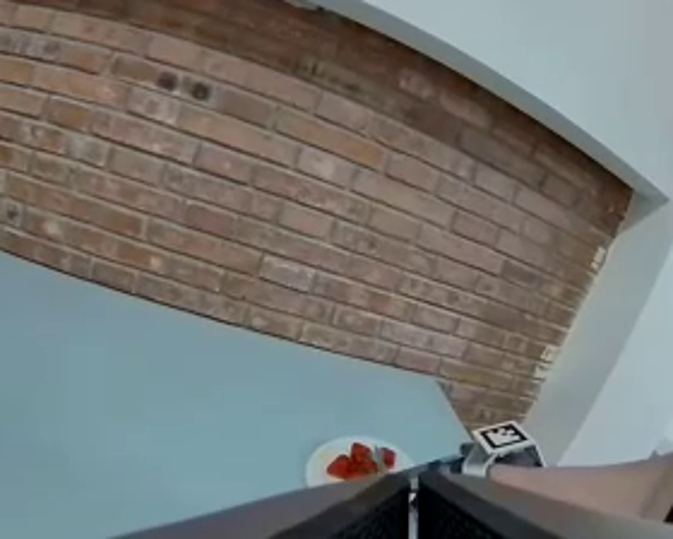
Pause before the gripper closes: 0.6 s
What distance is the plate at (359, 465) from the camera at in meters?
Approx. 0.460m
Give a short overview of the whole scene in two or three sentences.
A pale blue surface sits in front of a brown brick wall, with white walls above and to the right. A white plate holding red pieces of food is near the bottom. At the lower right is a bare arm and a device with a square black-and-white marker.
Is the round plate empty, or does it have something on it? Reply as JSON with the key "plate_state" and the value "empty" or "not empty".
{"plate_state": "not empty"}
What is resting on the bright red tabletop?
The tabletop is pale blue rather than bright red, and a plate of food is on it.
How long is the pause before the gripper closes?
The pause before the gripper closes is 0.6 s.
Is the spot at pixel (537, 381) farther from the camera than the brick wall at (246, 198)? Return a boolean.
True
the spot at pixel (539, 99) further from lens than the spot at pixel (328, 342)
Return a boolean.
False
